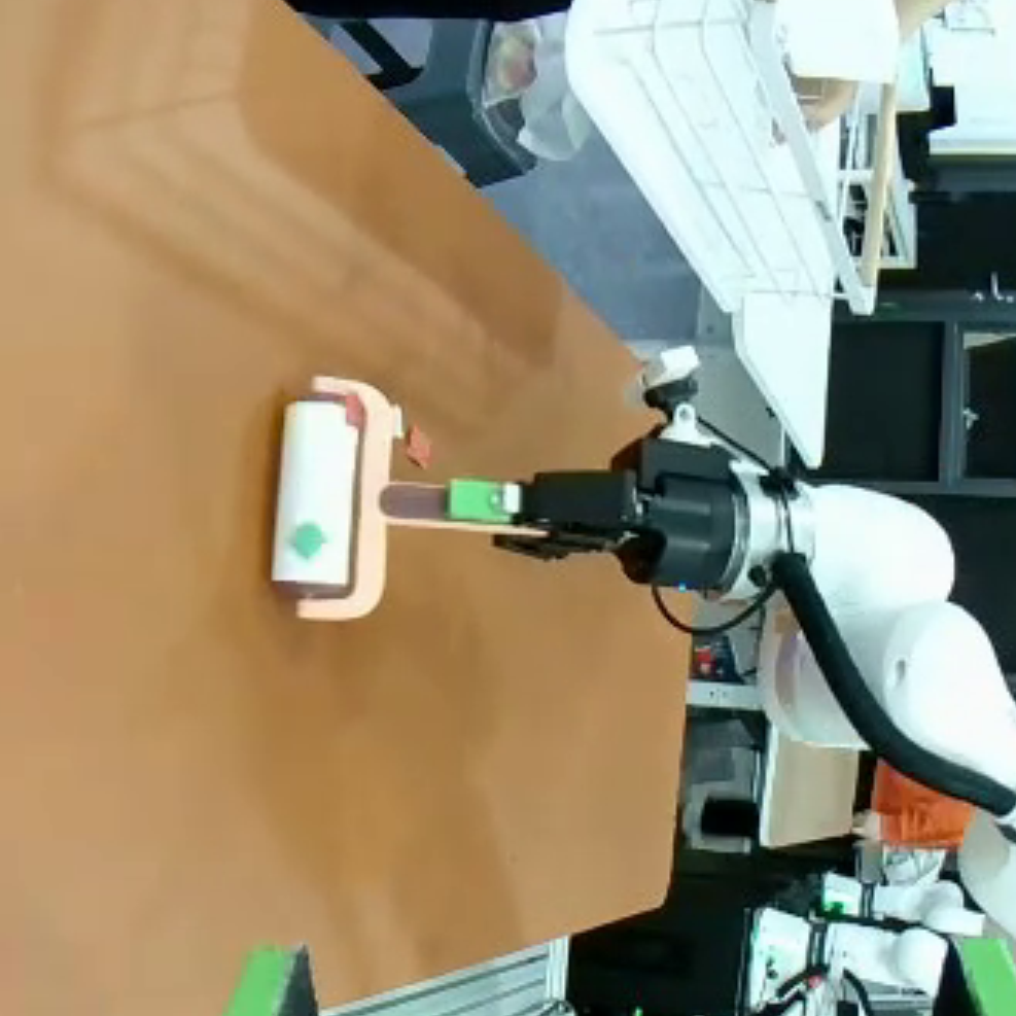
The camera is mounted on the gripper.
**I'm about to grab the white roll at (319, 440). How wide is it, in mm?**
43mm

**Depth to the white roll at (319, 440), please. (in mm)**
592mm

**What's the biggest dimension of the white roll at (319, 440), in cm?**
10.4cm

